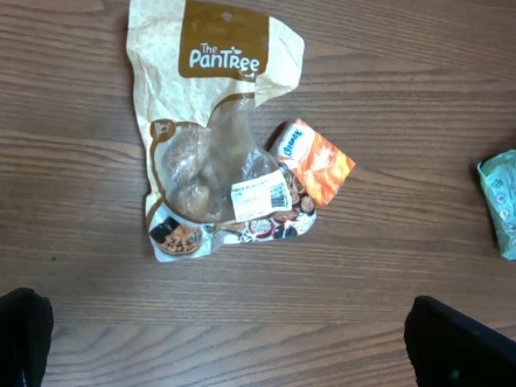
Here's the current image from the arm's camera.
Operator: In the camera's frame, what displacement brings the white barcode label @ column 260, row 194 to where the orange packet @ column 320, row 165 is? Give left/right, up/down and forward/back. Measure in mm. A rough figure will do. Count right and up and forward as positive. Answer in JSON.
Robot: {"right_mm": 59, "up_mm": 25, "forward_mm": 42}
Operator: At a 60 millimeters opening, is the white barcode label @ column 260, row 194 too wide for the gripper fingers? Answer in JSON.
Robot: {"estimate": false}
